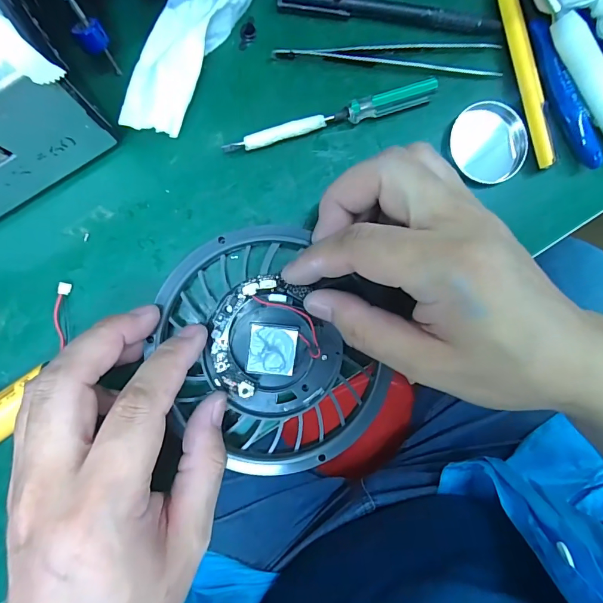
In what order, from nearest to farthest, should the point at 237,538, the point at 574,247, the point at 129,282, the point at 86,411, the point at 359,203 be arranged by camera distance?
1. the point at 86,411
2. the point at 359,203
3. the point at 129,282
4. the point at 237,538
5. the point at 574,247

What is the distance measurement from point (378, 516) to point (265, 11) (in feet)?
1.30

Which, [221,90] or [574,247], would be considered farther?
[574,247]

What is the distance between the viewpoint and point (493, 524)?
1.000ft

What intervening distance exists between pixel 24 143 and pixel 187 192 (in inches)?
3.07

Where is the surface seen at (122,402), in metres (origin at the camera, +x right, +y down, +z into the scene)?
(-0.074, 0.041, 0.160)

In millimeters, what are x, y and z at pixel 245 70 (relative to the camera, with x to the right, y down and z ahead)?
(-33, -135, 228)

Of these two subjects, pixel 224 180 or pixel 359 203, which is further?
pixel 224 180

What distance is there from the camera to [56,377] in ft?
0.52

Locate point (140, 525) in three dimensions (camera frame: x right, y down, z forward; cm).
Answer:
(-6.4, 8.9, 15.5)

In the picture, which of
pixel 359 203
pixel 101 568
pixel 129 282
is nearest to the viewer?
pixel 101 568

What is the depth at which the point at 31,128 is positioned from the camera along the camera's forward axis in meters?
0.17

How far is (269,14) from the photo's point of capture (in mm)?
228

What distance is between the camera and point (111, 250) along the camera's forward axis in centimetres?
22.4

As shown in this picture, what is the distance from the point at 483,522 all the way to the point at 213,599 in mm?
228

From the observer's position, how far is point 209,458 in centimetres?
19.3

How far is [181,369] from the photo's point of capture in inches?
7.10

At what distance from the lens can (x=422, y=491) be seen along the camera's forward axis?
37.4 cm

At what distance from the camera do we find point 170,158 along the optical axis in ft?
0.73

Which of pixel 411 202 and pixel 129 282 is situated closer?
pixel 411 202

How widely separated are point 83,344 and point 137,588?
10.0cm

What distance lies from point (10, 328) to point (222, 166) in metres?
0.15

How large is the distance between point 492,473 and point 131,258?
323 mm
